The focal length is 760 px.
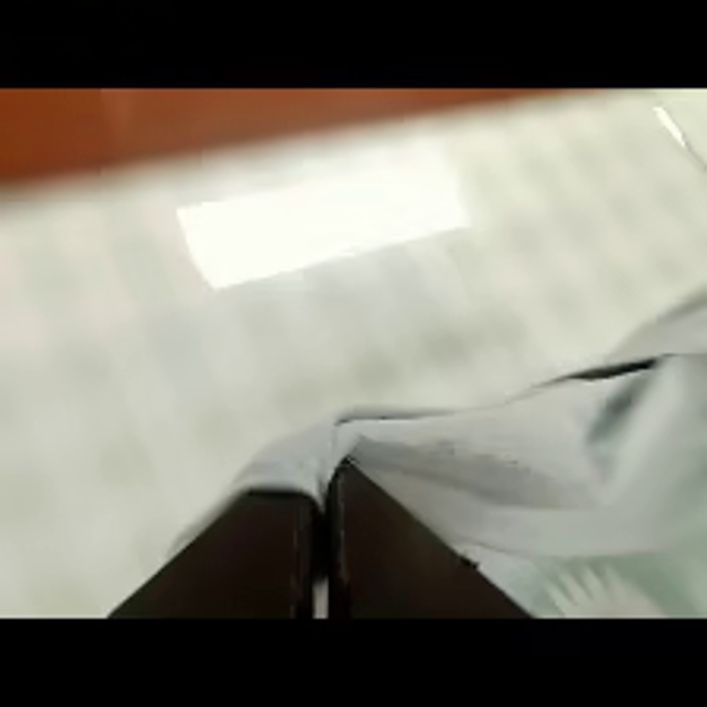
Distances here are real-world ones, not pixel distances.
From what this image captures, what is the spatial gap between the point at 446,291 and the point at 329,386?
158 mm

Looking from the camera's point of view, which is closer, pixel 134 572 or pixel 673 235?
pixel 134 572

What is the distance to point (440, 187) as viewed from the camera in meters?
0.765

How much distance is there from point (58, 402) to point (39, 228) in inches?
6.29

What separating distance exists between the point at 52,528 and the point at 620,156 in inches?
28.17

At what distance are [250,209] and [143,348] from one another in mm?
171

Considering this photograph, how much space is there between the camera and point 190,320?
0.628 m

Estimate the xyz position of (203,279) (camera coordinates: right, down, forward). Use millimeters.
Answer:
(-107, -74, 647)

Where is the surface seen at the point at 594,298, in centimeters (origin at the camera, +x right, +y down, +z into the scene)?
(26.4, -6.7, 75.4)

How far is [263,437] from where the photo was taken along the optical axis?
598 millimetres

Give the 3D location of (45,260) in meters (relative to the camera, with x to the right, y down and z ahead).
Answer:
(-0.231, -0.086, 0.616)

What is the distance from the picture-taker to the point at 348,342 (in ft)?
2.160

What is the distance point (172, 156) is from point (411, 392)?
30.8 centimetres

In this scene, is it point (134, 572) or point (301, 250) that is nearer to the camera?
point (134, 572)

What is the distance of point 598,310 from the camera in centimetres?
74.7

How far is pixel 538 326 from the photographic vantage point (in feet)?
2.361

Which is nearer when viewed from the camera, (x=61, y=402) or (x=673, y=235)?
(x=61, y=402)

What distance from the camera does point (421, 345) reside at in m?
0.676

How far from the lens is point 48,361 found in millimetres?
580

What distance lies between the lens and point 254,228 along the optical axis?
68.2 cm

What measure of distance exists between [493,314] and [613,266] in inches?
6.41
